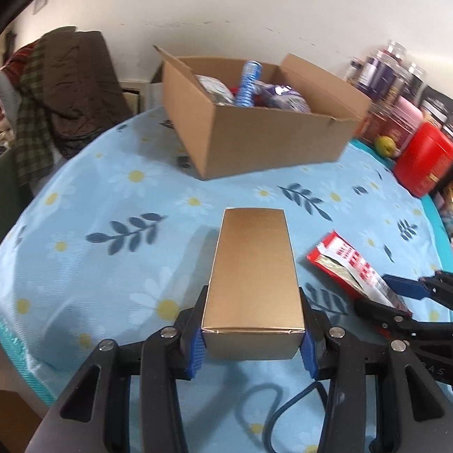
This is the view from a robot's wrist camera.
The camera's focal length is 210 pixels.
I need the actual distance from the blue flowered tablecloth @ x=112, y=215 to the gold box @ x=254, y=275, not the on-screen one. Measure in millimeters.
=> ~138 mm
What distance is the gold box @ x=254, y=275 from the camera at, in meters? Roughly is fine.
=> 0.10 m, roughly.
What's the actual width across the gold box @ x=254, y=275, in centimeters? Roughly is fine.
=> roughly 4 cm
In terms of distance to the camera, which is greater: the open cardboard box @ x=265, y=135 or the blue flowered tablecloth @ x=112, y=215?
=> It's the open cardboard box.
